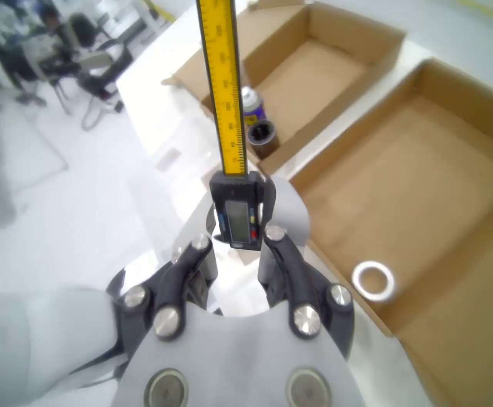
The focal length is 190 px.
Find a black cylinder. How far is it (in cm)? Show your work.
Pixel: (262, 135)
Opposite edges: (255, 122), (272, 152)
Size in the image = sqrt((272 - 255)**2 + (152 - 122)**2) = 34 px
True size ~ 5.9 cm
Depth = focal length * true size / size in the image = 190 * 5.9 / 34 = 33.0 cm
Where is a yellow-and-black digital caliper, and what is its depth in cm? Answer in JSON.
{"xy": [237, 190], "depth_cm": 11.0}
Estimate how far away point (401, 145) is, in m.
0.281
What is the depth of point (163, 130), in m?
0.524
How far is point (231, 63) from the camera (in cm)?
7.9
